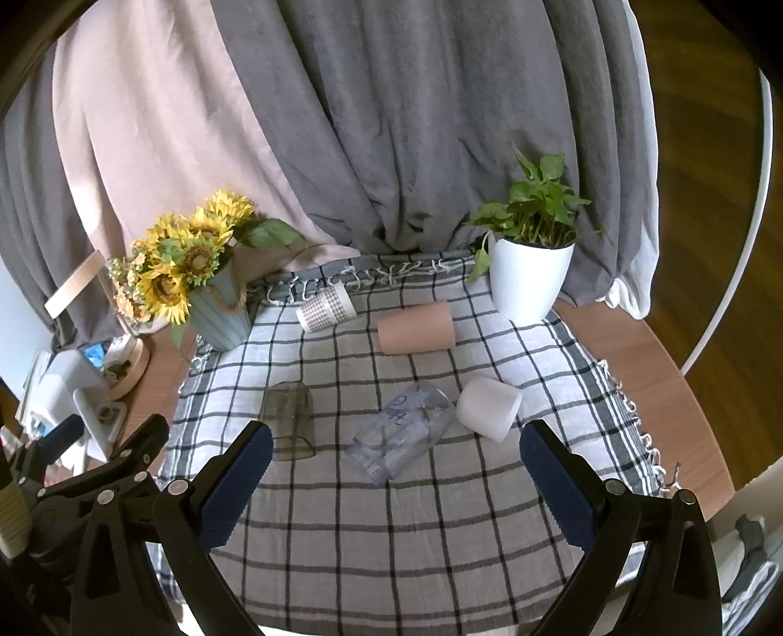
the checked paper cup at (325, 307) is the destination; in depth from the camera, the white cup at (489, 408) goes farther
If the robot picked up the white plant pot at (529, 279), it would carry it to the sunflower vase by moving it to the left in the frame.
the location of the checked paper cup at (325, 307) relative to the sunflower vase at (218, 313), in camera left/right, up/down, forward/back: 18.8 cm right, 0.8 cm up and 3.7 cm forward
